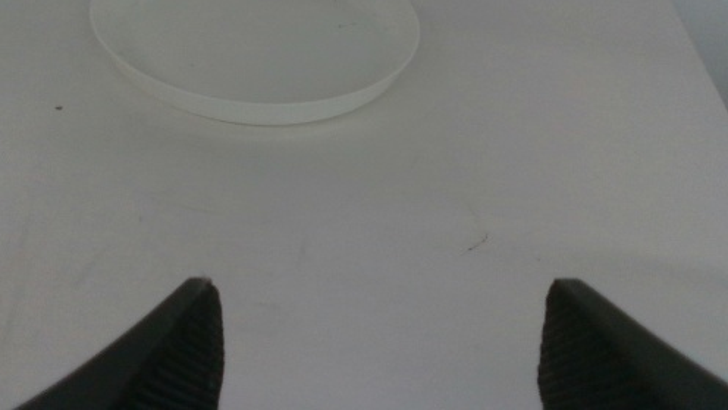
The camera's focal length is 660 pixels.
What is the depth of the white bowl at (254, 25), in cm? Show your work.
Real size: about 18.5 cm
Edges: (93, 32), (420, 32)
Size in the image = 420 - 93 = 327 px
Distance from the camera = focal length * real size / size in the image = 660 * 18.5 / 327 = 37.3 cm
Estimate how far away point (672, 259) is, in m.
0.312
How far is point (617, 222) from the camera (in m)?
0.326
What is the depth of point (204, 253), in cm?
27.9
